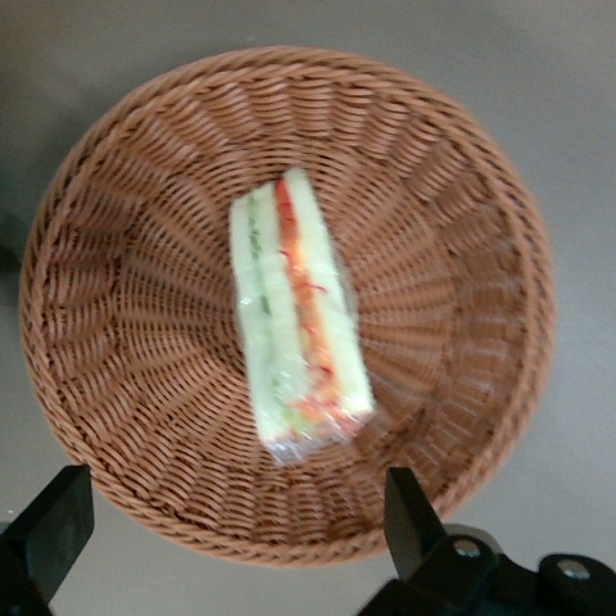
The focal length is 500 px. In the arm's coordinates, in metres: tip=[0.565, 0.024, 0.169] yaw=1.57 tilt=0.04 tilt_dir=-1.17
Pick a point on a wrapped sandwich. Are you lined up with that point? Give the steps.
Wrapped sandwich: at (298, 315)
Where the gripper would land: (254, 412)
Gap right in the image ~ 0.019 m
Gap up in the image ~ 0.040 m
Image right, in the arm's axes = (cos(yaw), sin(yaw)) = (cos(1.57), sin(1.57)) = (0.001, 1.000)
Image up, in the arm's axes = (-sin(yaw), cos(yaw)) = (-1.000, 0.001)
Move = gap right * image right + gap up * image up = 0.019 * (0.001, 1.000) + 0.040 * (-1.000, 0.001) = (-0.040, 0.019) m
Goal = tip + move = (0.565, 0.024) + (-0.040, 0.019) = (0.525, 0.043) m
Distance to move = sqrt((-0.040)**2 + 0.019**2) = 0.044 m
Lined up (within 0.02 m)? 0.044 >= 0.02, so no
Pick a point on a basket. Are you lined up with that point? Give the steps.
Basket: at (135, 207)
Where the gripper would land: (254, 412)
Gap right in the image ~ -0.078 m
Gap up in the image ~ 0.092 m
Image right, in the arm's axes = (cos(yaw), sin(yaw)) = (cos(1.57), sin(1.57)) = (0.001, 1.000)
Image up, in the arm's axes = (-sin(yaw), cos(yaw)) = (-1.000, 0.001)
Move = gap right * image right + gap up * image up = -0.078 * (0.001, 1.000) + 0.092 * (-1.000, 0.001) = (-0.092, -0.078) m
Goal = tip + move = (0.565, 0.024) + (-0.092, -0.078) = (0.473, -0.054) m
Distance to move = sqrt((-0.092)**2 + (-0.078)**2) = 0.121 m
Lined up (within 0.02 m)? 0.121 >= 0.02, so no
